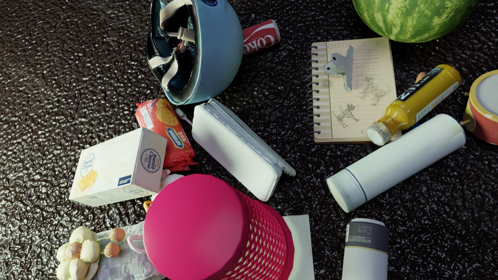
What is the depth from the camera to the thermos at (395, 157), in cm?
60.0
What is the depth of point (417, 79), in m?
0.65
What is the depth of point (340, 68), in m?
0.67
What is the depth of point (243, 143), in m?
0.60
